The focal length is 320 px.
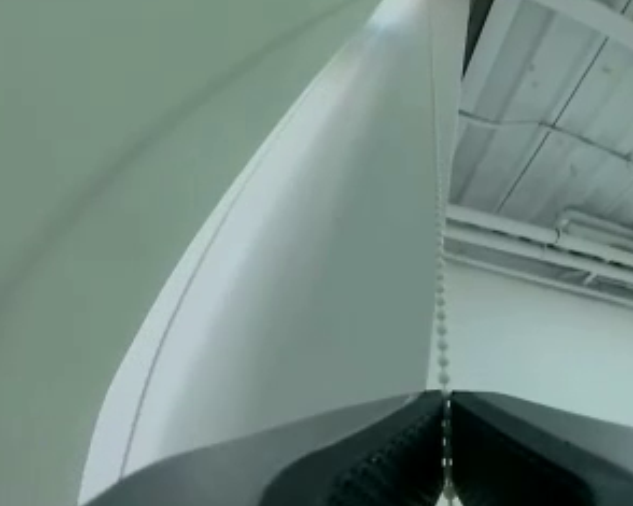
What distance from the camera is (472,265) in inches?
74.43

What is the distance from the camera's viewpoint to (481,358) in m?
1.588

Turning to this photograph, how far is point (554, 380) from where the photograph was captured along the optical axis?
4.825 ft

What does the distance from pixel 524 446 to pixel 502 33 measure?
135.9 centimetres

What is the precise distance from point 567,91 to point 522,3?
1.564 ft

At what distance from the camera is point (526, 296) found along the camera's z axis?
1767mm

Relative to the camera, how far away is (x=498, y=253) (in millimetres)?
1837

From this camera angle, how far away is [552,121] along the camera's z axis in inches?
48.91

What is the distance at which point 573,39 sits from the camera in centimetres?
91.6

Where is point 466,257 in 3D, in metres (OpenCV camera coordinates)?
(0.902, 0.031, 1.846)

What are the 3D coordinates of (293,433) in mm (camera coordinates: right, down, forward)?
(-9, 52, 92)

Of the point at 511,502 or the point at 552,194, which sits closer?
the point at 511,502

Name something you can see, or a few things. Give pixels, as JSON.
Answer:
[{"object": "bead chain", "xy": [440, 339]}]

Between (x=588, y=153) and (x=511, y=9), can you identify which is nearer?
(x=511, y=9)

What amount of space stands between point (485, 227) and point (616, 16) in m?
1.221

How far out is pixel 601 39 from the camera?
2.785ft

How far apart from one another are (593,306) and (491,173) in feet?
4.060

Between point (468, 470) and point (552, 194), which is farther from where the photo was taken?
point (552, 194)
